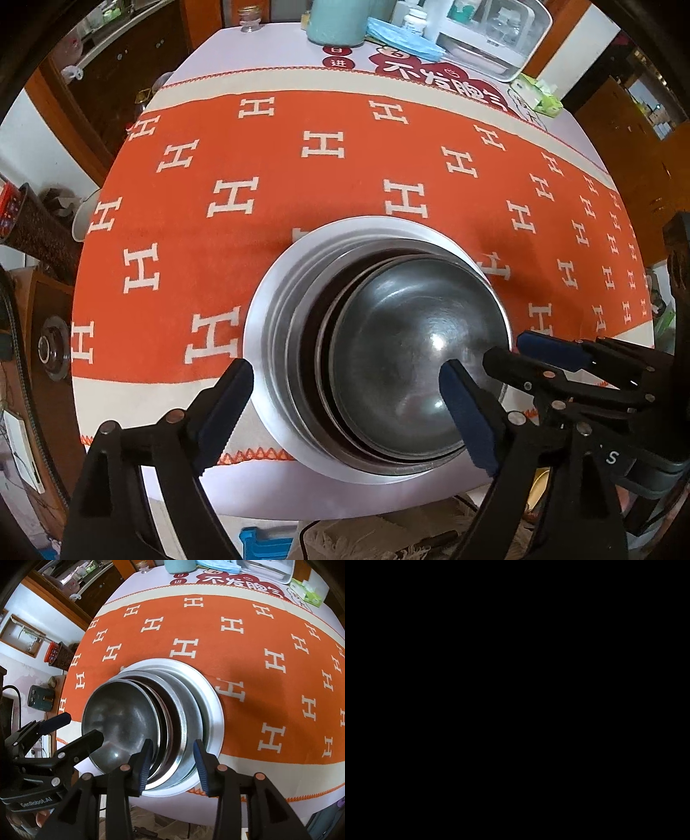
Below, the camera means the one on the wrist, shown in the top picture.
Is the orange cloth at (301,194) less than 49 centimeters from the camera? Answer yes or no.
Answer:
yes
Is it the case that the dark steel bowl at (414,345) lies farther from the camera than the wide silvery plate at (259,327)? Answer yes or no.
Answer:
no
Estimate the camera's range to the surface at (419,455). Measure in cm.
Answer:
Its depth is about 12.0 centimeters.
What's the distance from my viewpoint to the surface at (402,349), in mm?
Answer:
It's roughly 135 millimeters from the lens.
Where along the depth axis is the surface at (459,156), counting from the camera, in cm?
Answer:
Maybe 29.3 centimeters.
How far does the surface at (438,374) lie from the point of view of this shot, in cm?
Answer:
The camera is 13.5 centimeters from the surface at (438,374).
